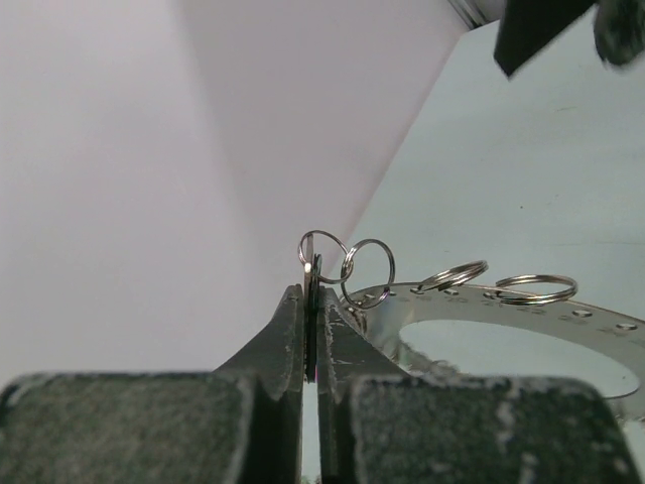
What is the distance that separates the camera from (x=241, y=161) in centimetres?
68.7

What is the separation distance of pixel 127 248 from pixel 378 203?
0.419 meters

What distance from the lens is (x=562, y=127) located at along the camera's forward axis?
552 mm

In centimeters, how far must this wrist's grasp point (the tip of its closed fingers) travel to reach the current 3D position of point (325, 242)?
62.5

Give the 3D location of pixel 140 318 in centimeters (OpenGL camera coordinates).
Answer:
(-27.0, -11.3, -63.8)

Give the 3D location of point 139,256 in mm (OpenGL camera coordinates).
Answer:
(-267, -21, -629)

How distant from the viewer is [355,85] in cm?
77.1

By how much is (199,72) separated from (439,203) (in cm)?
40.9

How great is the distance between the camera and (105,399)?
3.3cm

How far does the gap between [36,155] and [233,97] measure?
11.13 inches

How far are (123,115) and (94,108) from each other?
3.7cm

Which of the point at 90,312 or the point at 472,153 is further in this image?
the point at 472,153

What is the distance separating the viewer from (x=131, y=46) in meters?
0.595

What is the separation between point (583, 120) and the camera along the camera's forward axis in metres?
0.533

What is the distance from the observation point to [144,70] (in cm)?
60.6

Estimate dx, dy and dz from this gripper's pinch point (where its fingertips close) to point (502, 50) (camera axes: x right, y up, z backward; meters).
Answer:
(0.085, 0.106, -0.047)

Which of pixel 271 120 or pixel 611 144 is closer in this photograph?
pixel 611 144

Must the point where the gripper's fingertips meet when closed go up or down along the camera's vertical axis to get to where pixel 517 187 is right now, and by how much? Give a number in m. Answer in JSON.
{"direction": "up", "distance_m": 0.090}

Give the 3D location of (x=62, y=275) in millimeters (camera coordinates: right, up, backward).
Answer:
(-354, -46, -584)

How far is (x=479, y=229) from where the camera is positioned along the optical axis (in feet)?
1.865

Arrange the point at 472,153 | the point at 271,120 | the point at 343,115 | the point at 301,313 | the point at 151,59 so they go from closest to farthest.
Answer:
the point at 301,313
the point at 151,59
the point at 472,153
the point at 271,120
the point at 343,115

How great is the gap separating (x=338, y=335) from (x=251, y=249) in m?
0.623

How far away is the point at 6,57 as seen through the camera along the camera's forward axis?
53.3 cm

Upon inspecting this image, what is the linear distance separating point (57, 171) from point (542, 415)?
25.99 inches

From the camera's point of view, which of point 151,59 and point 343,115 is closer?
point 151,59

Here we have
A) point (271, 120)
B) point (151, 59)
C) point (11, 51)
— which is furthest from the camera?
point (271, 120)

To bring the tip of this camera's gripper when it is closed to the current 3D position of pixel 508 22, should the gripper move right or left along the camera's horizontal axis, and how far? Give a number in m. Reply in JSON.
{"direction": "right", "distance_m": 0.085}
